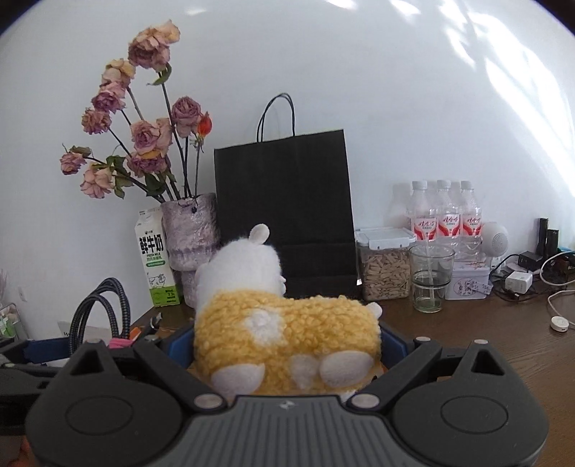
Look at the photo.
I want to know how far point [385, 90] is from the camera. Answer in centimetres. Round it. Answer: About 47 cm from the camera.
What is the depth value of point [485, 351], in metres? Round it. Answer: Around 0.07 m.
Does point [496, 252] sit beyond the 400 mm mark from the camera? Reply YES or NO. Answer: YES
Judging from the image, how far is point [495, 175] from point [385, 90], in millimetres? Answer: Best guess: 334 mm.
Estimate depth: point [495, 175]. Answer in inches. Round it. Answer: Depth: 19 in.
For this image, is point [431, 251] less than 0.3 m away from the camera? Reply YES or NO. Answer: NO
